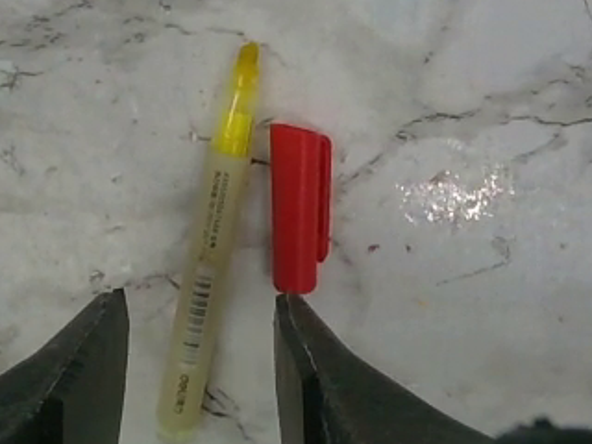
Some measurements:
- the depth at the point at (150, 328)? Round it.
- I'd estimate 0.19 metres.
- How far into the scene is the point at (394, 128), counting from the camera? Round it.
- Its depth is about 0.18 metres.
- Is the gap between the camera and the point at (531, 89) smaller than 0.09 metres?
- no
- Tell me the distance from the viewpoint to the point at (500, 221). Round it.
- 0.19 metres or so.
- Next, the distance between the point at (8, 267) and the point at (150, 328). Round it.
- I'd say 0.04 metres.
